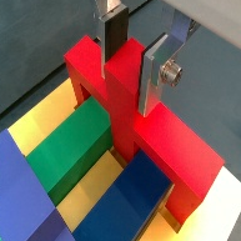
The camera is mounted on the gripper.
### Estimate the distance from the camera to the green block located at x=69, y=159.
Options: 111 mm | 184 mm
184 mm

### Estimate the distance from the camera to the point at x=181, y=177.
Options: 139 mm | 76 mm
139 mm

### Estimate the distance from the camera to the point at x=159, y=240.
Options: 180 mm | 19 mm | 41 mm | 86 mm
180 mm

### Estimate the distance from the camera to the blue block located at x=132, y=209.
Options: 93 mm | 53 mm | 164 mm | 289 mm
164 mm

